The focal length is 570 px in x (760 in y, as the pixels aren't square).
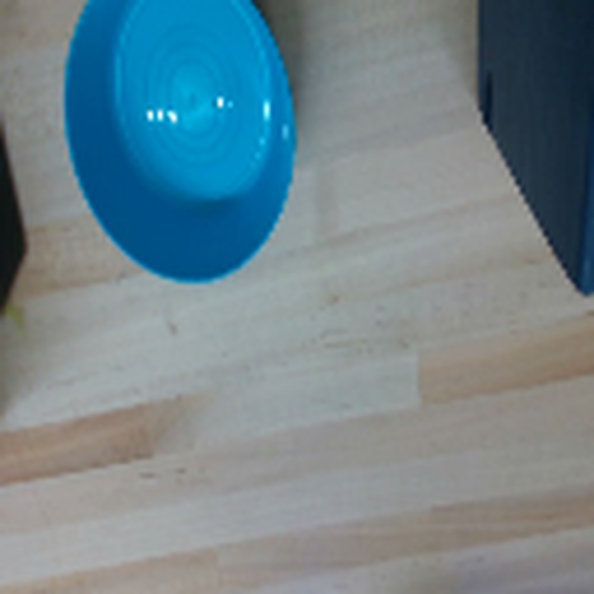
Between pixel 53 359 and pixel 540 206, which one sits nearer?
pixel 540 206

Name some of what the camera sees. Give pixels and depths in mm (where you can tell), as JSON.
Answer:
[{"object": "book", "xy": [545, 127]}, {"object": "blue bowl", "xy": [183, 127], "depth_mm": 326}]

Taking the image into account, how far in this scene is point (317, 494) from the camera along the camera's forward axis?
1.404 feet

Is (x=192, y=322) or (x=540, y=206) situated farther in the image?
(x=192, y=322)

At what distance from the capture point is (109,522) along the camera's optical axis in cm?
43.8

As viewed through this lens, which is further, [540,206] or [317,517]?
[317,517]

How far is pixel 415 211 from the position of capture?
34.6 centimetres

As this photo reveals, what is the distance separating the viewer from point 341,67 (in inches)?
12.40

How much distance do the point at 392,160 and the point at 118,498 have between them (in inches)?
10.73

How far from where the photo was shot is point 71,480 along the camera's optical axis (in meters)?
0.423

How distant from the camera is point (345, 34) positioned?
1.014ft

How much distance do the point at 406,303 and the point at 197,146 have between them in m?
0.150

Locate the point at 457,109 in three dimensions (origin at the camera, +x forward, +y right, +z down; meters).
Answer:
(0.323, 0.089, -0.078)

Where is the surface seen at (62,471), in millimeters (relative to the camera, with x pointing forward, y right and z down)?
(420, -171, 96)

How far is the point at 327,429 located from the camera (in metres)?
0.406

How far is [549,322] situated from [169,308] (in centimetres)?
24.6

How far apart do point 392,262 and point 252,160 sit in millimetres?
99

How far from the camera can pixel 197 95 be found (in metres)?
0.320
